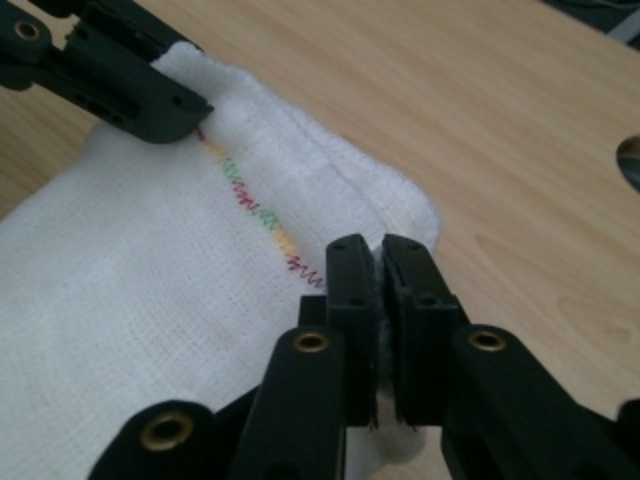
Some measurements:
3D dist the surface at (117,135) to the surface at (409,167) (centimetres):
11.9
d(the surface at (133,61), the surface at (363,49)) (centimetres):
16.2
the surface at (363,49) distance from viewpoint (centimetres):
23.9
range to the surface at (159,293) (centimetres):
12.3
the surface at (517,245) depth from viewpoint (centimetres):
17.8
depth reading for the surface at (133,61) (centimetres):
10.7
